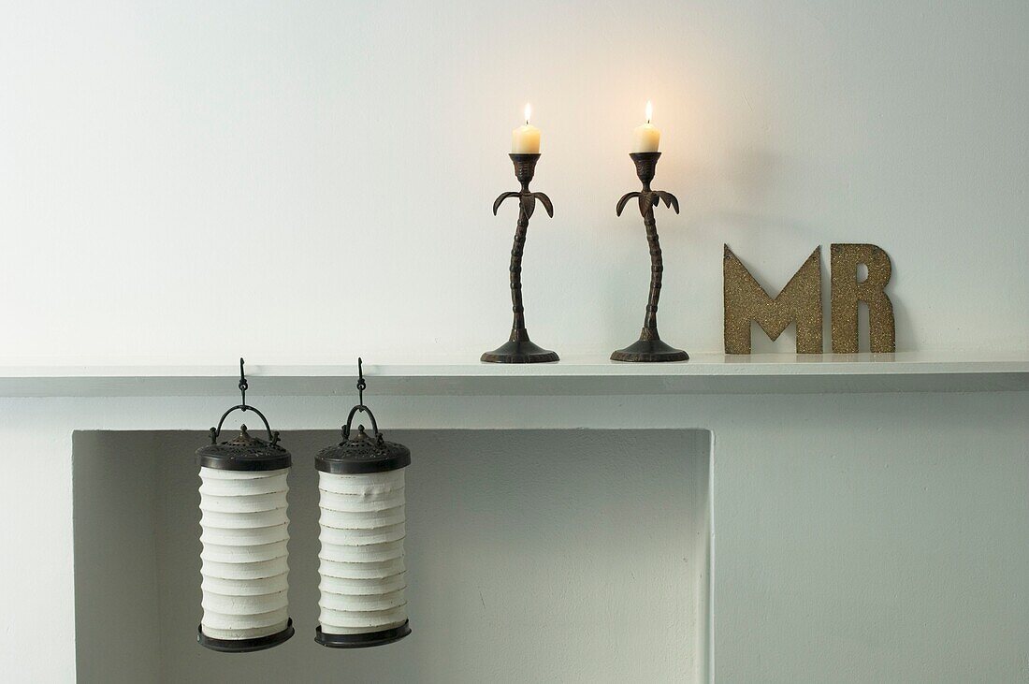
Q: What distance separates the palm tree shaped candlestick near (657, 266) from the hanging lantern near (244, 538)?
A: Around 2.0 feet, point to point.
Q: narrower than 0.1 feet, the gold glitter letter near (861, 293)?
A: No
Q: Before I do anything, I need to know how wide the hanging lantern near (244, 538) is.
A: That'd be about 0.3 feet.
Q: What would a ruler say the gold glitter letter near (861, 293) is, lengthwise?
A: around 0.4 feet
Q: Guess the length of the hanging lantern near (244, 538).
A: Roughly 1.1 feet.
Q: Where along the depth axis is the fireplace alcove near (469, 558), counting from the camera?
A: 6.6 feet or so.
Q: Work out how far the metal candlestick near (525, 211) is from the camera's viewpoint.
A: Around 5.8 feet.
